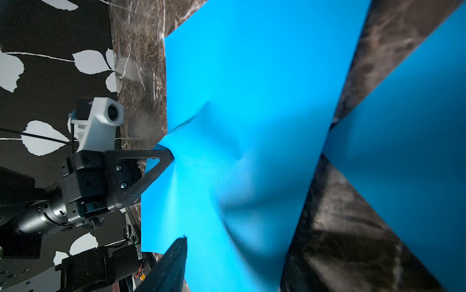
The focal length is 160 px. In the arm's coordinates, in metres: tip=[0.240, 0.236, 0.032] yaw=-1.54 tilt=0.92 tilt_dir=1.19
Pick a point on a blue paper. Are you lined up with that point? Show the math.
Blue paper: at (259, 58)
Where the gripper would land if lowered vertically: (254, 229)
Offset right in the picture ≈ 0.005 m
Offset up in the picture ≈ 0.097 m
Picture right, in the arm's axes = (cos(yaw), sin(yaw)) = (cos(-1.54), sin(-1.54)) = (0.031, -1.000)
Picture up, in the arm's axes = (-sin(yaw), cos(yaw)) = (1.000, 0.031)
Move = offset right × picture right + offset up × picture up = 0.005 × (0.031, -1.000) + 0.097 × (1.000, 0.031) = (0.097, -0.002) m
Goal = tip + move = (0.240, 0.236) + (0.097, -0.002) = (0.337, 0.234) m
Distance to move = √(0.097² + (-0.002)²) = 0.097 m
Lined up (within 0.02 m)? 0.097 ≥ 0.02, so no
